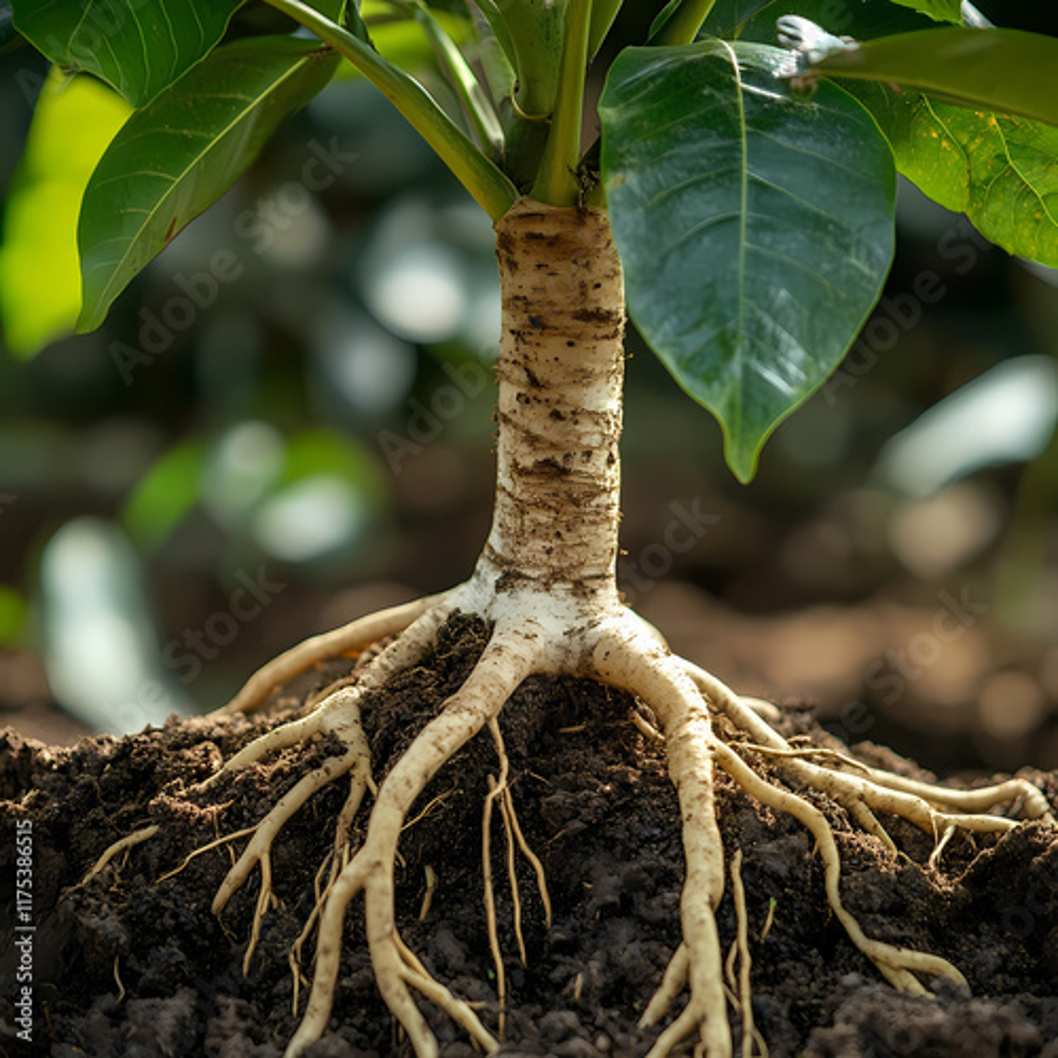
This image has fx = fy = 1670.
1. Can you estimate how wide the thick white stem near column 559, row 400 actually is, in cm?
3.9 cm
2. Figure out the length of the thick white stem near column 559, row 400. (Unit: cm)
12.5 cm
3. Please report the distance between the lens and the thick white stem near column 559, row 400. (Unit: cm)
54.8 cm
